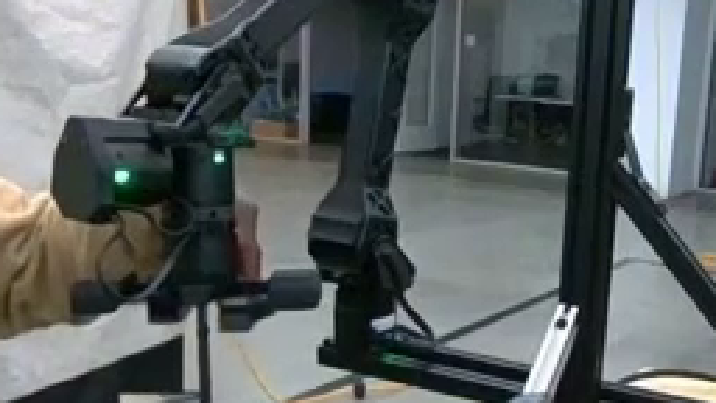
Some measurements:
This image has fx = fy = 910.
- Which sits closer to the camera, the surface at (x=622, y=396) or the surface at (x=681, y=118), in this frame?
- The surface at (x=622, y=396).
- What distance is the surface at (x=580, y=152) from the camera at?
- 775 millimeters.
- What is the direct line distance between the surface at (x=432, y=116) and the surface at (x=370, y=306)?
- 4644 millimeters.
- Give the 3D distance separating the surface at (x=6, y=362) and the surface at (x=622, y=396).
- 2504 millimeters.
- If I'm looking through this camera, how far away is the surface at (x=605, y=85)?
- 757 millimeters.
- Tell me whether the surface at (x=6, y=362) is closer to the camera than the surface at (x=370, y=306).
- No.
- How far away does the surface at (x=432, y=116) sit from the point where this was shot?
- 5538 millimeters.
